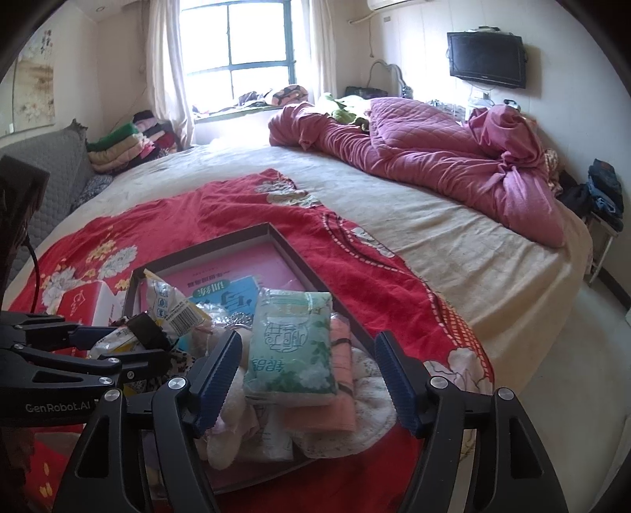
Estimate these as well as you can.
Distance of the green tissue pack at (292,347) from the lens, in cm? 12.8
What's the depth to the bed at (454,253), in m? 0.330
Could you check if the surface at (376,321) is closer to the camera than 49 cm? Yes
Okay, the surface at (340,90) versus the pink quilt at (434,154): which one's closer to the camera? pink quilt at (434,154)
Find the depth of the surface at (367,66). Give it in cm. 239.7
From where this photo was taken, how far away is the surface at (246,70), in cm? 253.9
